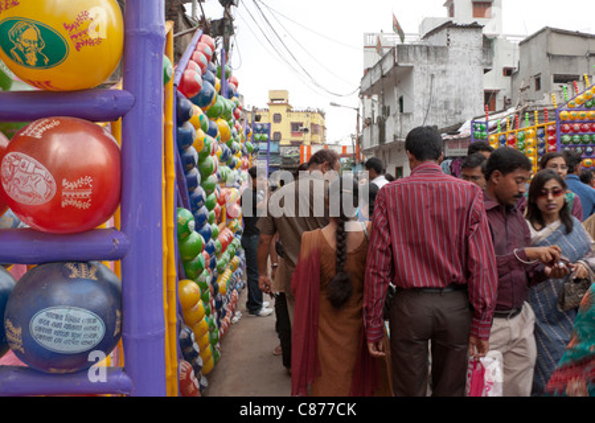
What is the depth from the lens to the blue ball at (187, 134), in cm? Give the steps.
Opposite edges: (184, 122), (184, 149)
Actual size parallel to the image plane ≈ 17.2 cm
Apparent size = 149 − 122 = 27 px
Focal length ≈ 480 px
Distance from the camera = focal length × actual size ÷ apparent size = 480 × 17.2 ÷ 27 = 305.8 cm
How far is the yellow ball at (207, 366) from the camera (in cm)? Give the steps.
Opposite edges: (208, 356), (208, 374)
Actual size parallel to the image plane ≈ 14.8 cm
Apparent size = 374 − 356 = 18 px
Distance from the camera = focal length × actual size ÷ apparent size = 480 × 14.8 ÷ 18 = 394.7 cm
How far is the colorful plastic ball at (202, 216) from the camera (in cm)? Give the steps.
Opposite edges: (205, 206), (196, 230)
Actual size parallel to the image plane ≈ 20.3 cm
Apparent size = √((205 − 196)² + (230 − 206)²) = 26 px
Distance from the camera = focal length × actual size ÷ apparent size = 480 × 20.3 ÷ 26 = 374.8 cm
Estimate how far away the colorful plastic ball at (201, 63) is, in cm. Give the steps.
Opposite edges: (193, 51), (206, 71)
Actual size parallel to the image plane ≈ 17.1 cm
Apparent size = √((206 − 193)² + (71 − 51)²) = 24 px
Distance from the camera = focal length × actual size ÷ apparent size = 480 × 17.1 ÷ 24 = 342.0 cm
